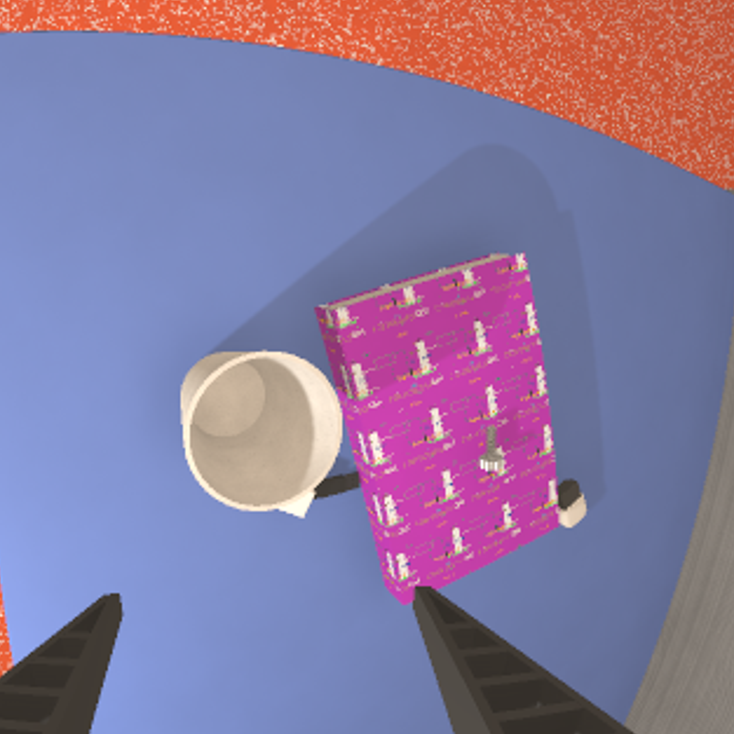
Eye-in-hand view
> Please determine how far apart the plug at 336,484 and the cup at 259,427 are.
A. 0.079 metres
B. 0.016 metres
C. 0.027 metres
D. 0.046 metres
A
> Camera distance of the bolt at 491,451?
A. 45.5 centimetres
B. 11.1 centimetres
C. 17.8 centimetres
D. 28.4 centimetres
A
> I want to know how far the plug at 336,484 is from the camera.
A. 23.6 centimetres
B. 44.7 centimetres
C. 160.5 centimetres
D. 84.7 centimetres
B
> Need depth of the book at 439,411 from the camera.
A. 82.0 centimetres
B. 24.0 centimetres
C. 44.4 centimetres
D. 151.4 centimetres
C
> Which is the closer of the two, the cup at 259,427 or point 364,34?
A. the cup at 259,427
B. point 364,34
A
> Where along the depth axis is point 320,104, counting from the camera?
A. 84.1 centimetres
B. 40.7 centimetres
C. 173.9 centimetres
B
